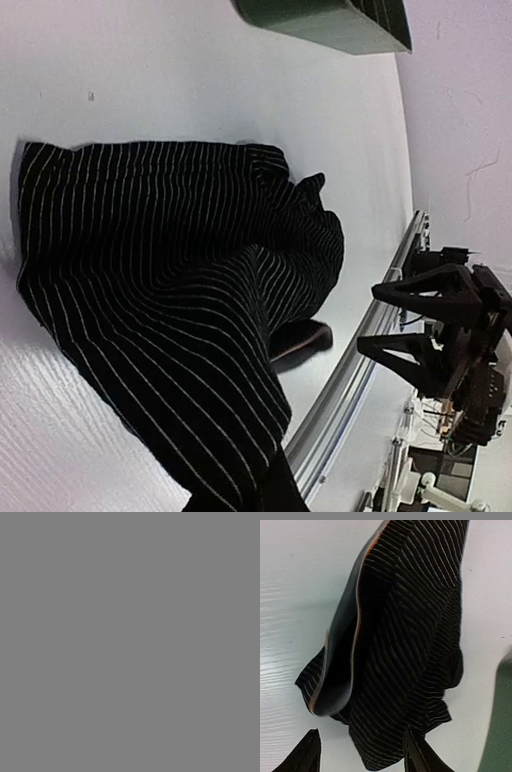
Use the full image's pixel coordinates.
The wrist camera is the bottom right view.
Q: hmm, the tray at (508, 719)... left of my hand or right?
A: right
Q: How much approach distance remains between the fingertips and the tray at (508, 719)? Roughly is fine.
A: approximately 6 cm
